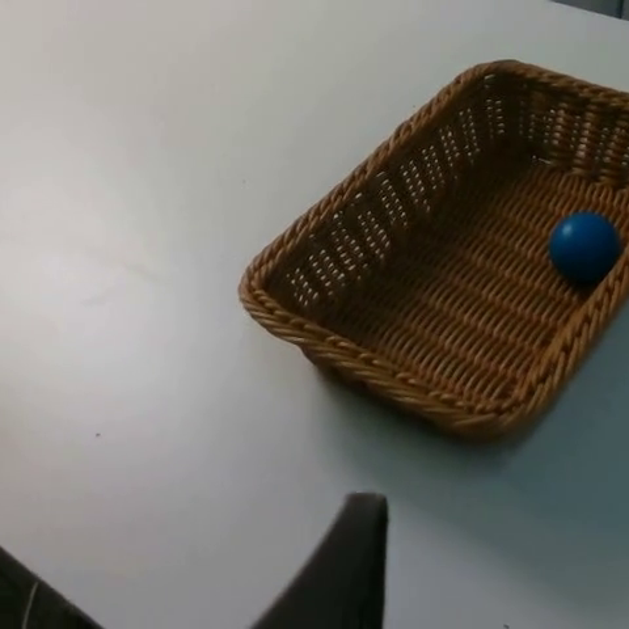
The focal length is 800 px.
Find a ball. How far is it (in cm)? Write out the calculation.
Pixel: (583, 245)
Edges: (559, 274), (608, 219)
Apparent size = √((608 - 559)² + (274 - 219)²) = 74 px
True size ≈ 4.5 cm
Depth = focal length · true size / apparent size = 800 · 4.5 / 74 = 48.6 cm
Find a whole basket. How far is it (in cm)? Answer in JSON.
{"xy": [380, 223], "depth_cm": 53.5}
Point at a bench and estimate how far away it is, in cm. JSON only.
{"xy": [131, 157], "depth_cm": 63.0}
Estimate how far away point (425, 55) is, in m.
0.724
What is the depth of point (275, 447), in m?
0.452
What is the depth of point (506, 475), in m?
0.438
